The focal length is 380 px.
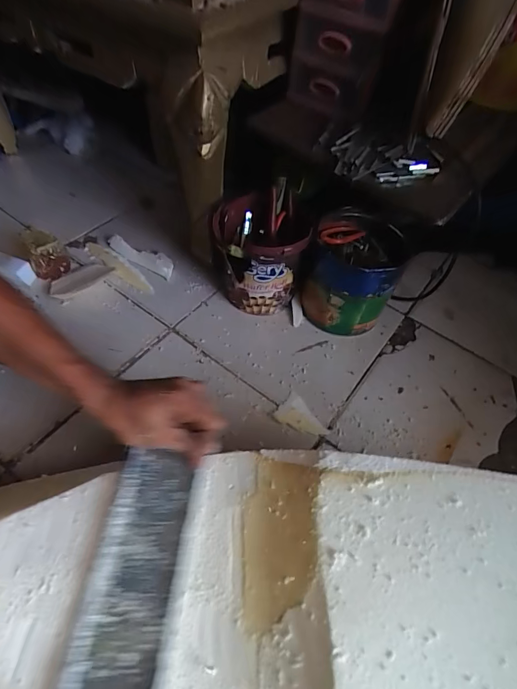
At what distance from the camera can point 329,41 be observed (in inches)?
20.06

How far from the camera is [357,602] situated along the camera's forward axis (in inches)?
12.15

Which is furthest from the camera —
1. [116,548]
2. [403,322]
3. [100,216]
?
[100,216]

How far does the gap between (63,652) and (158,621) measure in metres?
0.076

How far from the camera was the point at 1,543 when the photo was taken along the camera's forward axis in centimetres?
34.3

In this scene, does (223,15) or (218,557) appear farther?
(223,15)

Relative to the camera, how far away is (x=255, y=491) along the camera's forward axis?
0.388 m

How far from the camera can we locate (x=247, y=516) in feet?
1.227

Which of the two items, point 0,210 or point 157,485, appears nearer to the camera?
point 157,485

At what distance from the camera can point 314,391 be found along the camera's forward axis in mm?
591

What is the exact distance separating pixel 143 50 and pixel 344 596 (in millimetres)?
606

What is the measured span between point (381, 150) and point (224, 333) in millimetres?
358

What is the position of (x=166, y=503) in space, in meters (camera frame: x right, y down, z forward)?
(-0.092, 0.159, 0.379)

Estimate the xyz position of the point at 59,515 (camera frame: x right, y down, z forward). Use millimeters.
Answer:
(-193, 166, 369)

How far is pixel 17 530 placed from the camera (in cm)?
35.4

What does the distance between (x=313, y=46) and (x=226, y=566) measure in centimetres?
65.7

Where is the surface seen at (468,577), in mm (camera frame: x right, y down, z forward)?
(176, 196, 319)

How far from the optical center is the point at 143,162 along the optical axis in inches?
32.76

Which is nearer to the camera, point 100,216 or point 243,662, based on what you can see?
point 243,662

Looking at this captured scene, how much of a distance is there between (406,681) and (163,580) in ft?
0.684

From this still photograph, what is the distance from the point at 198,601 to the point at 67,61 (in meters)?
0.694

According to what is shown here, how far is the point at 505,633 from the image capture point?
29.7 centimetres

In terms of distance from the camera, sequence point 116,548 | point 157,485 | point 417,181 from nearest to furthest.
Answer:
point 116,548 → point 157,485 → point 417,181
